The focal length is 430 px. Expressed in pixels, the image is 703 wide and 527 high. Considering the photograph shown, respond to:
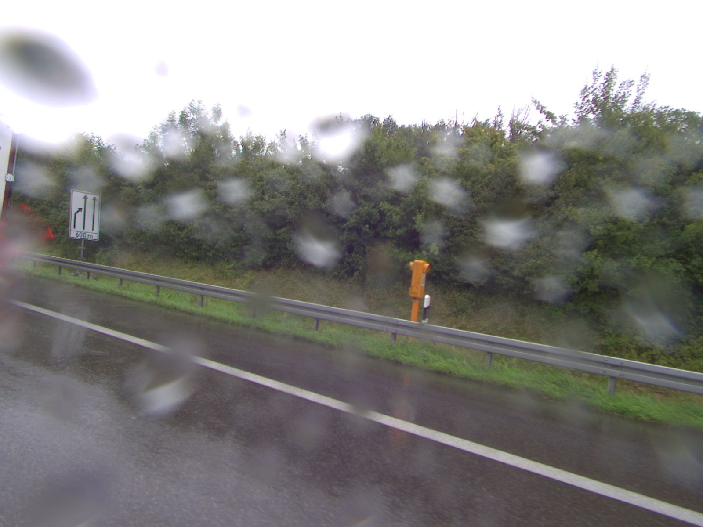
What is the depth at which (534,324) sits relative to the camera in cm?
1145

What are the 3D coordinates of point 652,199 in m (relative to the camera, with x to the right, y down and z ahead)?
(7.37, -1.50, 10.91)

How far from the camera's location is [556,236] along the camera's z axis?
1141 centimetres

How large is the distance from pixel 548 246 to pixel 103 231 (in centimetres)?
1808

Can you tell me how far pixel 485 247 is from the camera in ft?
39.6

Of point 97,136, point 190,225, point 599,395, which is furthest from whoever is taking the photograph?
point 97,136

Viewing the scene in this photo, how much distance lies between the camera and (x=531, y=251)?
11.3 metres

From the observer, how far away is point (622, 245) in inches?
403

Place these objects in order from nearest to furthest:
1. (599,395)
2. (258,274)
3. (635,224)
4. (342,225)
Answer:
(599,395), (635,224), (342,225), (258,274)

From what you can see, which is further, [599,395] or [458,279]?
[458,279]

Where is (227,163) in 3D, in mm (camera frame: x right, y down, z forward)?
(-5463, -4228, 18951)

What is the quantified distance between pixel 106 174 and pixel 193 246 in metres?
5.17

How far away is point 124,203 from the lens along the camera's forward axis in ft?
69.3

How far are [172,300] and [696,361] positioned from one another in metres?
13.2

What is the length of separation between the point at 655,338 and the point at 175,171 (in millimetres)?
18801

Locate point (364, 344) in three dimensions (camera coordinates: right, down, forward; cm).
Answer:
(26, 168, 929)

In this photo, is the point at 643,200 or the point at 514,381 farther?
the point at 643,200

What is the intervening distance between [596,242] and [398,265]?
5.58m

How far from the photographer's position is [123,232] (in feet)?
70.6

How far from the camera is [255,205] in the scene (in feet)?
53.3

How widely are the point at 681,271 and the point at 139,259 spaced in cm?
2061

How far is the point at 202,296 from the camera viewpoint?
483 inches

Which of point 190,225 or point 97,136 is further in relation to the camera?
point 97,136
